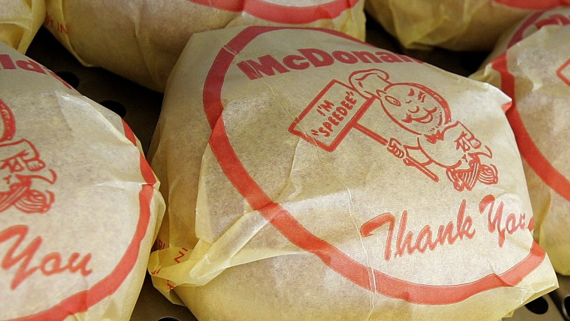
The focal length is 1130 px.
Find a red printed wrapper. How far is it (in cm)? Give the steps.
Location: (337, 203)
Edge pixels: (162, 127), (553, 287)
Size in the image = √((553 − 162)² + (287 − 127)²) = 422 px
True size ≈ 10.5 cm
Depth = focal length × true size / size in the image = 1130 × 10.5 / 422 = 28.1 cm
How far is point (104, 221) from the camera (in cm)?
25.6
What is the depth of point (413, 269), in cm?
27.7
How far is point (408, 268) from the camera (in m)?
0.277
